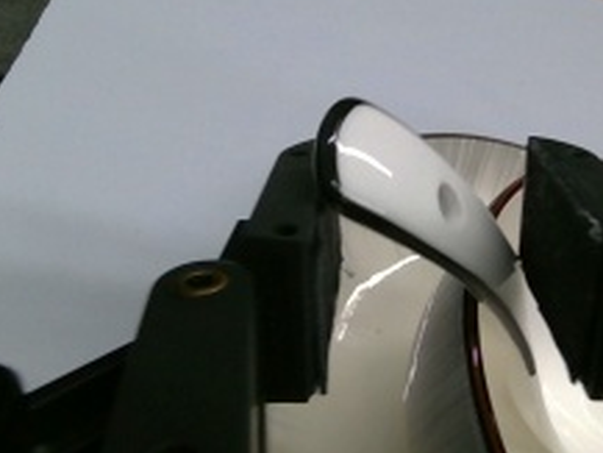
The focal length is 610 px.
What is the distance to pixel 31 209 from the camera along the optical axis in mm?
167

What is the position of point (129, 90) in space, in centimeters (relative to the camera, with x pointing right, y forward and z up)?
(-5.4, 20.0, 4.4)

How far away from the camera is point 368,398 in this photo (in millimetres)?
155

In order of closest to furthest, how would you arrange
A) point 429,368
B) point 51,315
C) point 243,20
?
point 429,368 → point 51,315 → point 243,20

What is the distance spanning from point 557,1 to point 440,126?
0.172 meters

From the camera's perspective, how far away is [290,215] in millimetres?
82

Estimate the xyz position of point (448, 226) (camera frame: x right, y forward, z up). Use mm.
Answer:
(22, 88, 0)

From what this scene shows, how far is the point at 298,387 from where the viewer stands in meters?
0.083

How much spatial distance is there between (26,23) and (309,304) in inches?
46.20

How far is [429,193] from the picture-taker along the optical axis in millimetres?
85

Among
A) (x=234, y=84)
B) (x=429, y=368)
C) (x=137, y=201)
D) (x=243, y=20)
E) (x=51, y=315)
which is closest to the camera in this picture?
(x=429, y=368)

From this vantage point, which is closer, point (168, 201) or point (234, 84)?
point (168, 201)

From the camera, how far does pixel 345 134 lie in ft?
0.228

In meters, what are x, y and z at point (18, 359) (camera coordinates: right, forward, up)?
(-0.061, 0.146, -0.029)

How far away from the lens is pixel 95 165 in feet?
0.593

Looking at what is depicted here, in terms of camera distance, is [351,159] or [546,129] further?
[546,129]

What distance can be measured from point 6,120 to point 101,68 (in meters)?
0.035

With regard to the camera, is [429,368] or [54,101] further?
[54,101]

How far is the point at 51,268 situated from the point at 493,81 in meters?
0.200

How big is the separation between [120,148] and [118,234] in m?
0.030

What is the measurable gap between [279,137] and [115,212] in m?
0.061

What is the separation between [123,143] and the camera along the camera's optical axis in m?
0.188

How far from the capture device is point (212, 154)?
7.71 inches
